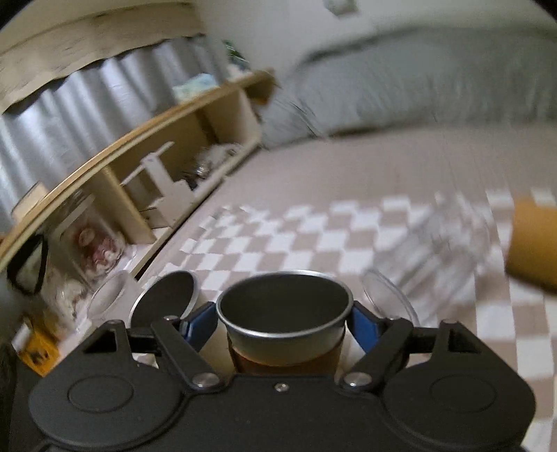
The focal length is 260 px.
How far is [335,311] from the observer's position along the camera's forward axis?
0.473 feet

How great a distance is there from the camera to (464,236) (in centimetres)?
18.6

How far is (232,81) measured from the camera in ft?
3.297

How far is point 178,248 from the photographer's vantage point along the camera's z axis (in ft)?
1.988

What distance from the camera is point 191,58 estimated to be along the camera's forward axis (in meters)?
1.050

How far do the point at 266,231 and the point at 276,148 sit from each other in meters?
0.641

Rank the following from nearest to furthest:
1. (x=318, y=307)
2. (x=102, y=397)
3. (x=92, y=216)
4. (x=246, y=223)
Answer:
(x=102, y=397) < (x=318, y=307) < (x=246, y=223) < (x=92, y=216)

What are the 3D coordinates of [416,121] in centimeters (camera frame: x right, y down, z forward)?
(43.8, -39.9, 71.4)

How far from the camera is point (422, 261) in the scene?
18.7 cm

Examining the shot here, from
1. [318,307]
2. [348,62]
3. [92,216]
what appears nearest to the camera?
[318,307]

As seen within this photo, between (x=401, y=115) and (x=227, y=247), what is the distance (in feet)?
2.316

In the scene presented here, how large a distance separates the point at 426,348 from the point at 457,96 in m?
0.892

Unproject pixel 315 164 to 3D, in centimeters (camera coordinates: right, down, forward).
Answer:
(9.4, -23.4, 75.3)

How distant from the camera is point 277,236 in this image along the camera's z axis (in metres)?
0.409

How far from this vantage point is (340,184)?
61.9 centimetres

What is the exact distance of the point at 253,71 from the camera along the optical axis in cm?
105.2

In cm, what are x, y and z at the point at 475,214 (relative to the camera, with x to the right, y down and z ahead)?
(17.6, -2.6, 19.1)

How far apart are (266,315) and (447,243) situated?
0.523 feet

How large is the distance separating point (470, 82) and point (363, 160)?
50.7 cm

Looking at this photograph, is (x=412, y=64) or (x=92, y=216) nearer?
(x=92, y=216)

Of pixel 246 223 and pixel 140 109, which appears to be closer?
pixel 246 223

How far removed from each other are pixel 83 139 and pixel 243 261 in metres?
0.837

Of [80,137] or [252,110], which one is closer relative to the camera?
[80,137]
